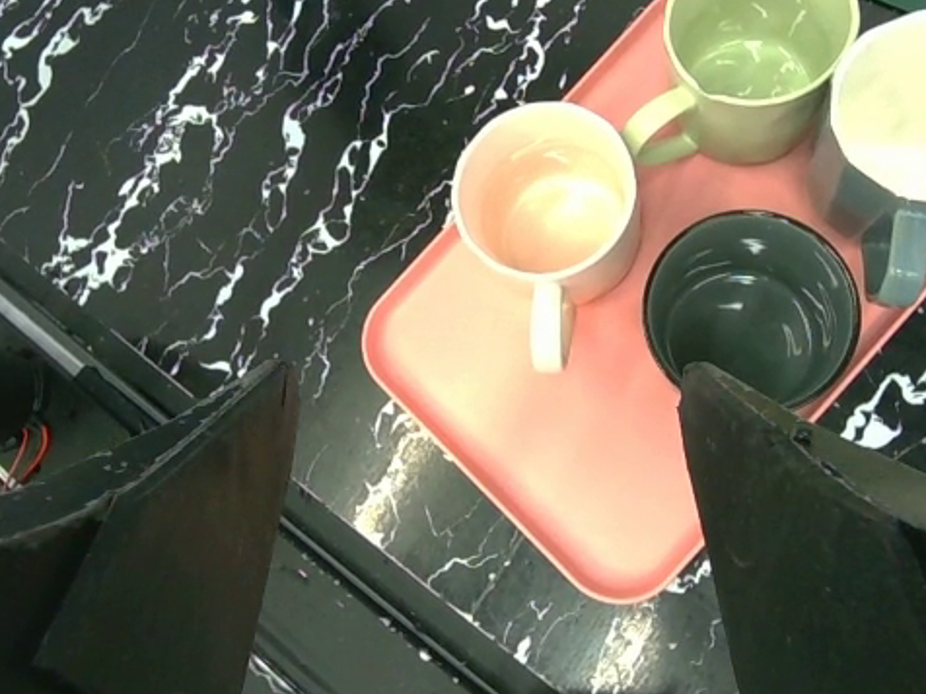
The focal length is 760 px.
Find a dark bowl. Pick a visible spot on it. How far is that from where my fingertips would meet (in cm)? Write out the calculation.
Where the fingertips would meet: at (486, 381), depth: about 14.9 cm
Dark bowl: at (751, 304), depth: about 39.1 cm
Forward = object depth - fingertip depth = 39.1 - 14.9 = 24.2 cm
Right of the fingertips: about 13.3 cm
Down from the fingertips: about -0.8 cm
Total distance = sqrt(forward^2 + right^2 + down^2) = sqrt(24.2^2 + 13.3^2 + (-0.8)^2) = 27.6 cm
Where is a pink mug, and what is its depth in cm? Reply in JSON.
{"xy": [547, 197], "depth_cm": 44.8}
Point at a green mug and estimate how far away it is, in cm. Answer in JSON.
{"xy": [761, 41], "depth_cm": 41.1}
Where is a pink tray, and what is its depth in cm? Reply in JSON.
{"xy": [644, 527], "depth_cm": 39.5}
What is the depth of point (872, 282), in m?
0.323
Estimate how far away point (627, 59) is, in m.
0.455
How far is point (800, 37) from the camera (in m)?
0.387
